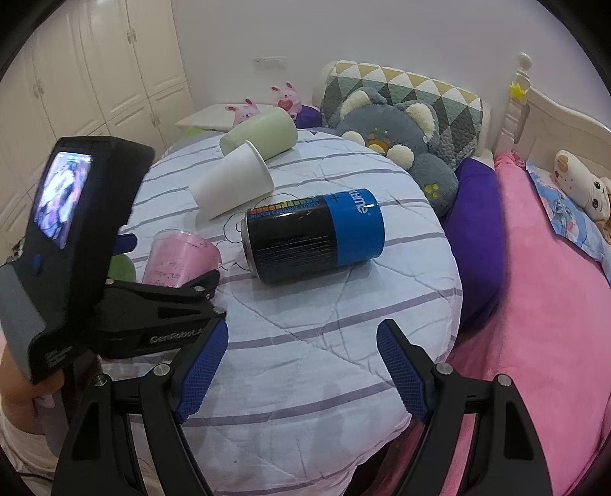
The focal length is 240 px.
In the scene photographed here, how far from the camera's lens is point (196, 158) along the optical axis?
37.8cm

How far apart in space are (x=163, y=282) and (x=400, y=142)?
0.786 meters

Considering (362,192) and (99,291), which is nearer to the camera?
(99,291)

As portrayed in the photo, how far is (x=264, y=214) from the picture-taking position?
0.584 ft

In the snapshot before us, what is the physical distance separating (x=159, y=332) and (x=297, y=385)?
10.3 centimetres

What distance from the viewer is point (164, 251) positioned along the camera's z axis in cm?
16.6

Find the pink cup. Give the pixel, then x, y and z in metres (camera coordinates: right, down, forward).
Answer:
[179,260], at (-0.095, -0.001, 0.167)

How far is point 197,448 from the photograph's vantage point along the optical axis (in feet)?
0.402

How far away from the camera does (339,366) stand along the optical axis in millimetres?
163

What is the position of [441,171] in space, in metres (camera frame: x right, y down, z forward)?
(0.430, -0.274, 0.593)

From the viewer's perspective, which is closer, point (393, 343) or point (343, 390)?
point (393, 343)

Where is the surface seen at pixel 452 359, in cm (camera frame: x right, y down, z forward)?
(34.5, 22.4, 42.3)

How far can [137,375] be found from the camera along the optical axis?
0.518ft

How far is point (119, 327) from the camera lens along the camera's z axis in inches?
3.20

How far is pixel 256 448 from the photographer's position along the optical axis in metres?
0.126

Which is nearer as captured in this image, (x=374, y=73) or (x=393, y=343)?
(x=393, y=343)

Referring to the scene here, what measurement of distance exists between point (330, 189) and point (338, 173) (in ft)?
0.135
